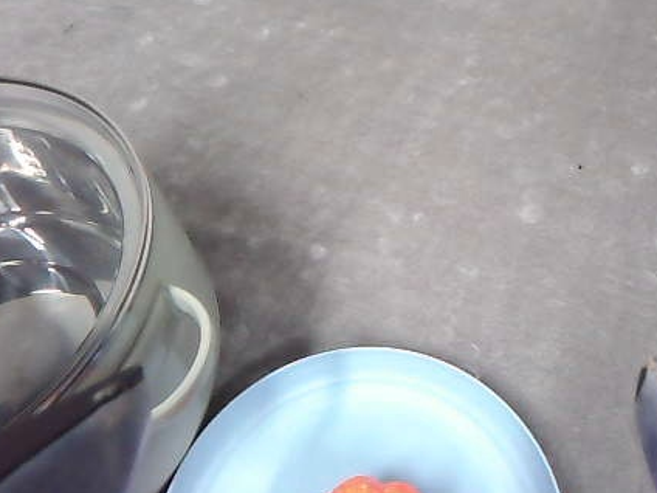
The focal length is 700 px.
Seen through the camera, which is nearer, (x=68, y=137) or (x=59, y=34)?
(x=68, y=137)

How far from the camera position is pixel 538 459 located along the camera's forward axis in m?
0.344

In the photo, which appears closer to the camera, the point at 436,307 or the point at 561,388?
the point at 561,388

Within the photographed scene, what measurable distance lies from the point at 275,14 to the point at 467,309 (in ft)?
1.112

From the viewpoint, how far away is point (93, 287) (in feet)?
1.468

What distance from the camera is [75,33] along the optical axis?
2.091 ft

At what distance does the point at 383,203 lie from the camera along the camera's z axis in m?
0.485

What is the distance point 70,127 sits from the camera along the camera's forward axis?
0.383m

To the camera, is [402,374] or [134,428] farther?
[402,374]

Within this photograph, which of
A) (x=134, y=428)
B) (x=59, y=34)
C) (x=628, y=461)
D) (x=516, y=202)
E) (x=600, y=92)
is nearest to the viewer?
(x=134, y=428)

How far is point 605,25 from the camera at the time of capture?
565mm

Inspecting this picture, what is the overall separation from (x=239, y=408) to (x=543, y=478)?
0.164 m

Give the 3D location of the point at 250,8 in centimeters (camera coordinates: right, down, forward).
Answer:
(-6.9, -21.1, 63.2)

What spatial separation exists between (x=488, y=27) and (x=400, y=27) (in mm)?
75

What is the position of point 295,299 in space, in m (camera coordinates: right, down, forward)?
(-0.021, 0.034, 0.448)

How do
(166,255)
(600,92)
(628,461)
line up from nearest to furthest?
(166,255) < (628,461) < (600,92)

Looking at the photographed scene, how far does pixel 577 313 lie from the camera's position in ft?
1.359

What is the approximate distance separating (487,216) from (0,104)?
29.5 centimetres

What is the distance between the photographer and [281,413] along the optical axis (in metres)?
0.394

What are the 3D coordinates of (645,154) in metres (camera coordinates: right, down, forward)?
(0.225, -0.066, 0.480)

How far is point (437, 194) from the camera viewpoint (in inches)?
19.03

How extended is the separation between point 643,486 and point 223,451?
0.222 metres

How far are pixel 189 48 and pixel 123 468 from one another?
21.13 inches
